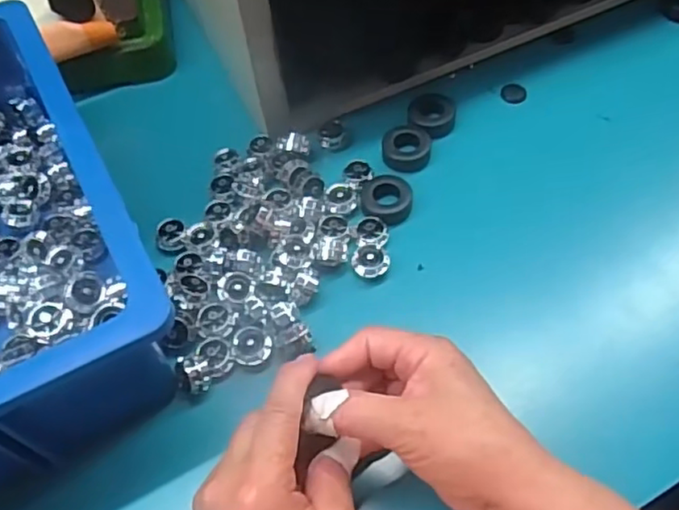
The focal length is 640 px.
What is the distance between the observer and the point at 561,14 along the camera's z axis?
606mm

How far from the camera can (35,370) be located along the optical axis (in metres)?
0.305

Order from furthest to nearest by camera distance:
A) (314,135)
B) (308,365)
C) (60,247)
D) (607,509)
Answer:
(314,135), (60,247), (308,365), (607,509)

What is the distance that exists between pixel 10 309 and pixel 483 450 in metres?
0.312

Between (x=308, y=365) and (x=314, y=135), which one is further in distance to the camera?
(x=314, y=135)

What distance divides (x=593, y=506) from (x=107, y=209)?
0.938 feet

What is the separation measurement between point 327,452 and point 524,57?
1.381 ft

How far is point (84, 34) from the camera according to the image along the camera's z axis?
544 mm

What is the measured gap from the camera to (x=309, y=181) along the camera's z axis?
0.485m

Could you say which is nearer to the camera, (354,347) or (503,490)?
(503,490)

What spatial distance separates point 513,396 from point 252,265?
329 millimetres

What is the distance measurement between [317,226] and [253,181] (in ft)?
0.219

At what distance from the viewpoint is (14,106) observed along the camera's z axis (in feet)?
1.700

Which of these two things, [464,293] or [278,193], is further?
[464,293]

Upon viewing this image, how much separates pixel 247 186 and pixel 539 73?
0.286m

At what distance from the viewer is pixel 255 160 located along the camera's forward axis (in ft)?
1.672

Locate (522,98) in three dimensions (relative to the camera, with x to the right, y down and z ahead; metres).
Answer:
(0.159, -0.135, 0.559)

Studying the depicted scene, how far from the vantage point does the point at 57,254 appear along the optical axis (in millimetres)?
443

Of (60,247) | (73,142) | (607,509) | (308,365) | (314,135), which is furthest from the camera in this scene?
(314,135)

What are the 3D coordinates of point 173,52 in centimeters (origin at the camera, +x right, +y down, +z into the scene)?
(-15.7, -19.1, 60.9)

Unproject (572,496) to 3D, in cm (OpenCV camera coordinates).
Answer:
(10.7, 11.0, 29.4)

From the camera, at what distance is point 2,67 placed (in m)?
0.506

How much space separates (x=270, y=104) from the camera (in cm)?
50.9
